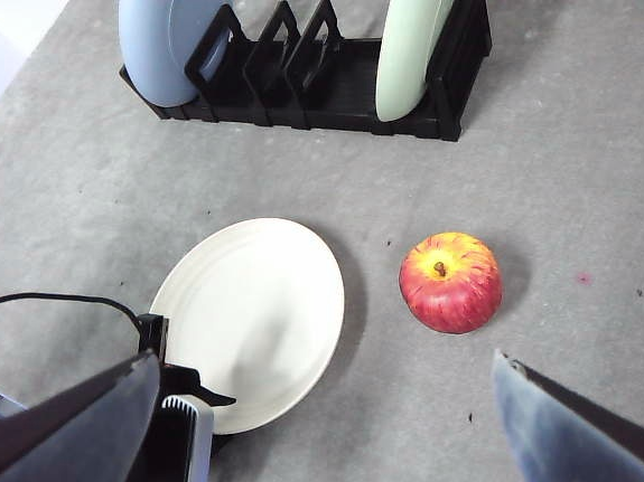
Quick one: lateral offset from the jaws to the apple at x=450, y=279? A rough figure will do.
Best guess: 8 centimeters right.
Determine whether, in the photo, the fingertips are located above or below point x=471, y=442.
The fingertips appear above point x=471, y=442 in the photo.
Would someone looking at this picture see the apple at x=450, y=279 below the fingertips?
No.
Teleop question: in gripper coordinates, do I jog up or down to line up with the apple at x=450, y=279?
Go down.
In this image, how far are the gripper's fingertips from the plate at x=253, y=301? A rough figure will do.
35 centimeters from the fingertips.
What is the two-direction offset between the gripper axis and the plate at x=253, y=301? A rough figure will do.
You'd move 8 centimeters left and 13 centimeters down.
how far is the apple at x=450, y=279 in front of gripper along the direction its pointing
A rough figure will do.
Roughly 21 centimeters.
